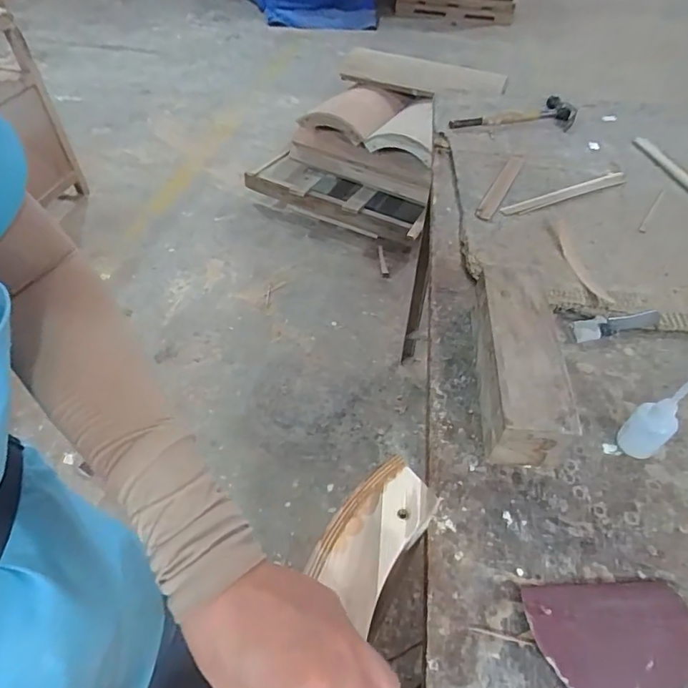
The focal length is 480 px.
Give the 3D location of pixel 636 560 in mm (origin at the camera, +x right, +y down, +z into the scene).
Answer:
(238, 176, 394)

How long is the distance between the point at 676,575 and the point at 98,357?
456 mm

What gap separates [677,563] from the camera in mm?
391

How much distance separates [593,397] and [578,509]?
0.131 m

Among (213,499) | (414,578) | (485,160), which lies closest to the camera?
(213,499)

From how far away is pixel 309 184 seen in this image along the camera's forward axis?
7.264 feet

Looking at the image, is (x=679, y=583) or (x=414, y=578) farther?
(x=414, y=578)

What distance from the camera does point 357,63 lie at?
82.48 inches

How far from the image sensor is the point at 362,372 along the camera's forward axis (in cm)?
154.8

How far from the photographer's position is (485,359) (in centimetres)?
48.0

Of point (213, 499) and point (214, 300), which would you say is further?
point (214, 300)

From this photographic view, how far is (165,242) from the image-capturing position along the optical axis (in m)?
2.004

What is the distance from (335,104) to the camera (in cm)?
240.5

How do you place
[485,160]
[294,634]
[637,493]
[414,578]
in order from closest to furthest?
[294,634]
[637,493]
[485,160]
[414,578]

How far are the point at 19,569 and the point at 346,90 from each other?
2418 mm

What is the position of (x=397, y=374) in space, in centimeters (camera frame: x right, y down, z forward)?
(17.8, 10.0, 159.2)

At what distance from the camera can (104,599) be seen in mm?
291

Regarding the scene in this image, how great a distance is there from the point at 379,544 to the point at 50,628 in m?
0.200

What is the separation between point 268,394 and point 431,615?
1187 mm

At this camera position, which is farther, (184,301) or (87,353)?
(184,301)

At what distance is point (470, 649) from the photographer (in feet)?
1.142

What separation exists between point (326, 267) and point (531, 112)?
1.080 meters

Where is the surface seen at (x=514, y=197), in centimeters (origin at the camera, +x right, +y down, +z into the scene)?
(26.1, -22.4, 74.1)
